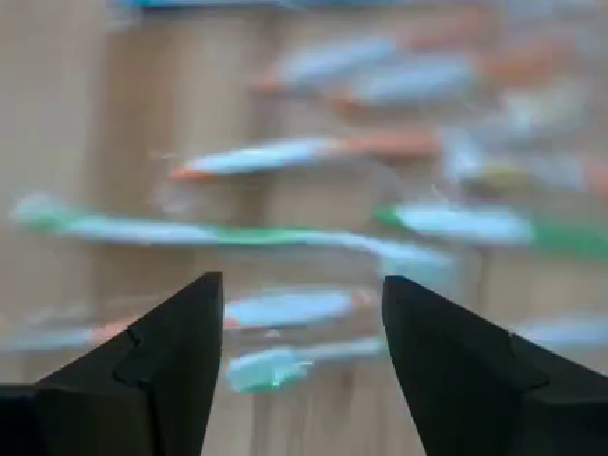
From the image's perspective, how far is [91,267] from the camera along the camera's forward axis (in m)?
0.19

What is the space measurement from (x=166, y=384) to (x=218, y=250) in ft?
0.44

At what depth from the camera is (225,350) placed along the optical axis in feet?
0.63

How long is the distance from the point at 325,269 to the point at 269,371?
0.164 feet

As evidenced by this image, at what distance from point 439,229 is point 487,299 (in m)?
0.04

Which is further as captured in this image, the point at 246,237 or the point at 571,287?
the point at 571,287

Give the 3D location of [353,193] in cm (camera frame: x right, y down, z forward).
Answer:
(2.2, -1.6, 20.5)

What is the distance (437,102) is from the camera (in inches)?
8.41

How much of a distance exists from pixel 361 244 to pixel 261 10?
0.12m

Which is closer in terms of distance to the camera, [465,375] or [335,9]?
[465,375]

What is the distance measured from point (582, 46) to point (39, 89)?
0.832ft

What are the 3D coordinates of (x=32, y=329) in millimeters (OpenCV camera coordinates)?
(-115, 43, 181)

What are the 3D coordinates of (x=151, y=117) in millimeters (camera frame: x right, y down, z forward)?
(-68, -49, 194)

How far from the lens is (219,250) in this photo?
195mm

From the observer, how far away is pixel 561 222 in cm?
21.9

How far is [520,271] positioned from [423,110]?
86 mm

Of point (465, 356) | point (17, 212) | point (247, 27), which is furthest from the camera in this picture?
point (247, 27)

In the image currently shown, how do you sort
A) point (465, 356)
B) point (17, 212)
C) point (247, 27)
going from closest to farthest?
point (465, 356) < point (17, 212) < point (247, 27)

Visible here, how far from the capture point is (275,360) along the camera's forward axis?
0.19 meters

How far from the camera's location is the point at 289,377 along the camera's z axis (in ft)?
0.64

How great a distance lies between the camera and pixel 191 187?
19.5 cm

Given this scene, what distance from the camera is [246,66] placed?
0.663ft

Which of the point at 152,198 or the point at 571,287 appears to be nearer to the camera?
the point at 152,198
